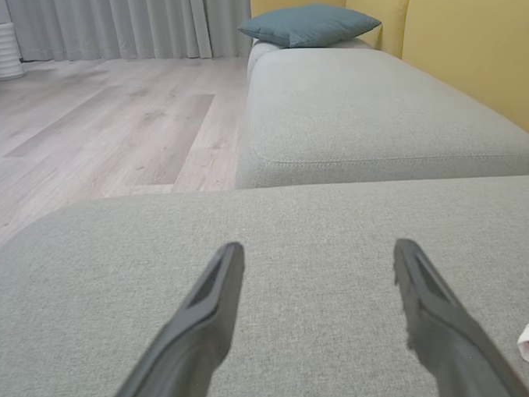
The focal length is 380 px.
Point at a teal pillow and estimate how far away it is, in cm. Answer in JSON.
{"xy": [314, 24], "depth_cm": 157.3}
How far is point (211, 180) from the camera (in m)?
1.296
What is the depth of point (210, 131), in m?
1.723
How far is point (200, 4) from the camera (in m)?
3.204
